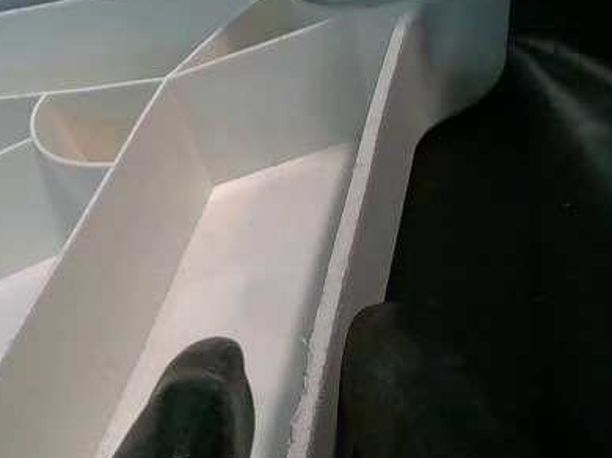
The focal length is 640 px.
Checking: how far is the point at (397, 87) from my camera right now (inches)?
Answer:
The point at (397, 87) sits about 6 inches away.
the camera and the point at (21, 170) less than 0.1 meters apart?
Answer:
no
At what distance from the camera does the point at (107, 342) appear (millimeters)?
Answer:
The point at (107, 342) sits about 139 millimeters away.
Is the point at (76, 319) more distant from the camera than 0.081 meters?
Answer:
yes
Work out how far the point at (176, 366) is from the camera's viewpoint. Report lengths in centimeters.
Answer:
It's roughly 9 centimeters from the lens.
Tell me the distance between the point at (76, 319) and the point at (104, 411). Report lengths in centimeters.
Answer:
I get 2 centimeters.
